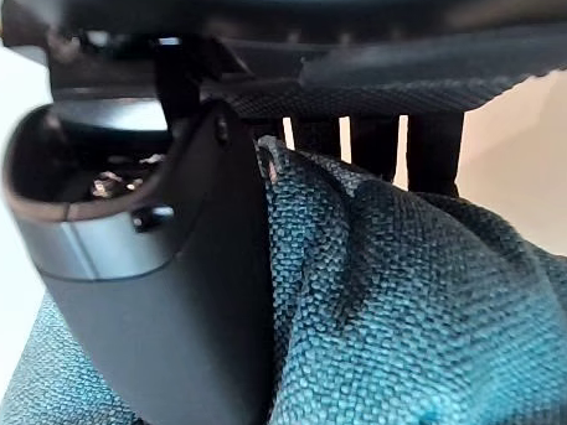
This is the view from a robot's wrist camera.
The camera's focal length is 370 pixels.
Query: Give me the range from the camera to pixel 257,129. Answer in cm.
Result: About 9.9 cm.
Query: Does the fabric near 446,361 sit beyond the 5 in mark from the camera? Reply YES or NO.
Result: NO.
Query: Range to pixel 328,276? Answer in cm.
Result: Around 6.4 cm.
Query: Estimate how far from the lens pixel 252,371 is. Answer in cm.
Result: Maybe 6.1 cm.
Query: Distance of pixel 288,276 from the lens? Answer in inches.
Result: I'd estimate 2.6 in.
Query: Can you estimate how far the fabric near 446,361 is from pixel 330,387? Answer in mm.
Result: Around 19 mm, point to point.
